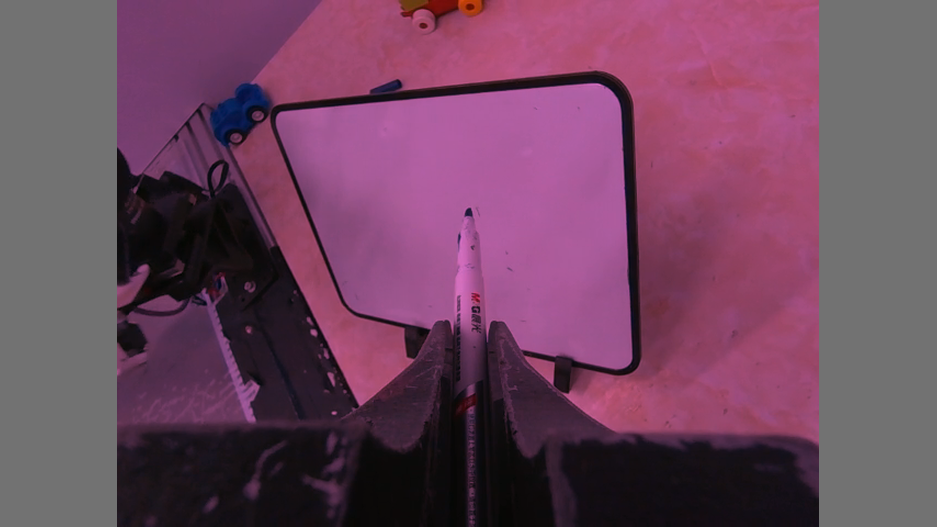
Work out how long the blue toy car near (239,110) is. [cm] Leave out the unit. 9.7
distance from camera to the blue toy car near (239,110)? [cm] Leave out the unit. 67.3
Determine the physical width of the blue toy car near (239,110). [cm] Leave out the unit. 5.3
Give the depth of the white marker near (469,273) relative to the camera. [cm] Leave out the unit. 15.5
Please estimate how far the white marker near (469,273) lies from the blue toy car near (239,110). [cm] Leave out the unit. 66.5
